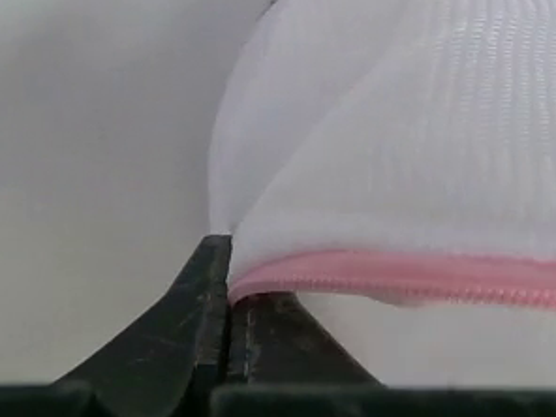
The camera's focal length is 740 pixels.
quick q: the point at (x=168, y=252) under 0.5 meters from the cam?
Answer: yes
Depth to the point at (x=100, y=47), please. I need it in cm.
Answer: 18.2 centimeters
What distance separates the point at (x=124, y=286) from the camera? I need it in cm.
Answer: 21.0 centimeters
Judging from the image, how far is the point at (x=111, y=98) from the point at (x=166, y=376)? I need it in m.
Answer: 0.121 meters
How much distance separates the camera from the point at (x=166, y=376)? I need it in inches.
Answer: 3.2 inches
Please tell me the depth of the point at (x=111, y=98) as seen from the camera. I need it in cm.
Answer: 18.8 centimeters
